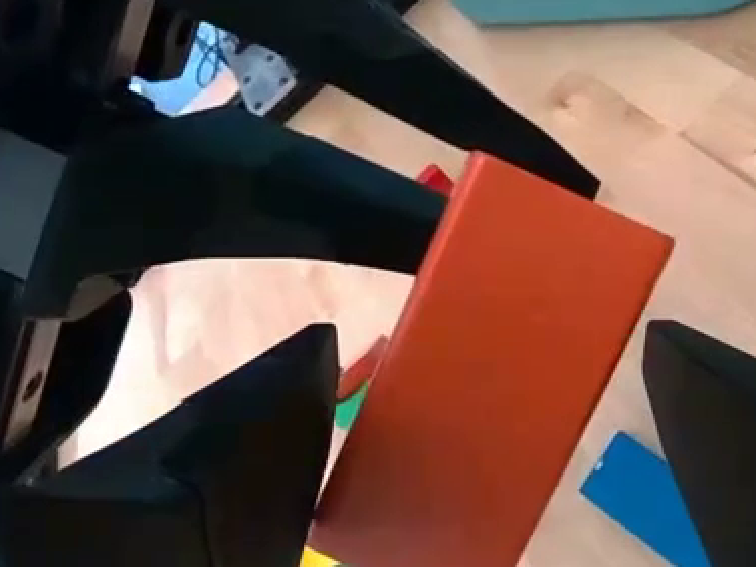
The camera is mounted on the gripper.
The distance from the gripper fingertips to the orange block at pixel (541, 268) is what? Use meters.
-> 0.031 m
